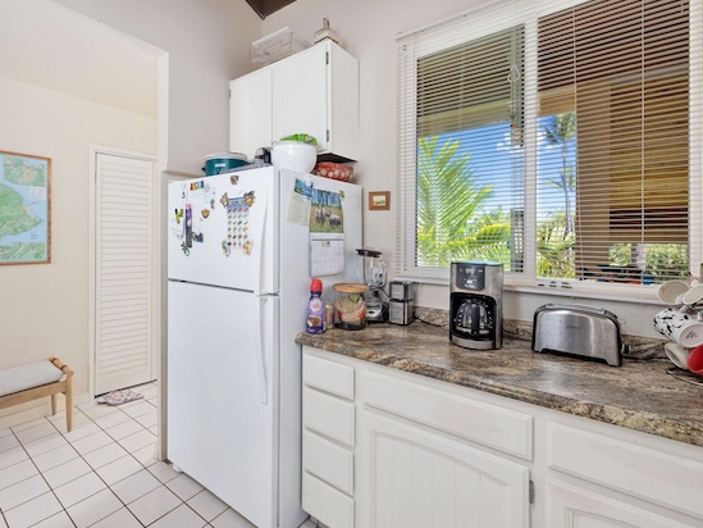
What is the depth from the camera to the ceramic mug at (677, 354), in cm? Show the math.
Opposite edges: (664, 343), (687, 369)
Physical size parallel to the image plane ≈ 11.3 cm
Apparent size = √((687 − 664)² + (369 − 343)²) = 35 px
Focal length ≈ 360 px
Depth = focal length × physical size / apparent size = 360 × 11.3 / 35 = 116.2 cm
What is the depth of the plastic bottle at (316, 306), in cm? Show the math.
Opposite edges: (315, 277), (315, 334)
Physical size parallel to the image plane ≈ 25.4 cm
Apparent size = 334 − 277 = 57 px
Depth = focal length × physical size / apparent size = 360 × 25.4 / 57 = 160.4 cm
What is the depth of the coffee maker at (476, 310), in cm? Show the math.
Opposite edges: (476, 261), (475, 349)
Physical size parallel to the image plane ≈ 34.6 cm
Apparent size = √((476 − 475)² + (349 − 261)²) = 88 px
Depth = focal length × physical size / apparent size = 360 × 34.6 / 88 = 141.5 cm
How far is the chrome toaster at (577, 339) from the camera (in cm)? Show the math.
Opposite edges: (532, 325), (622, 341)
Physical size parallel to the image plane ≈ 33.0 cm
Apparent size = √((622 − 532)² + (341 − 325)²) = 91 px
Depth = focal length × physical size / apparent size = 360 × 33.0 / 91 = 130.5 cm
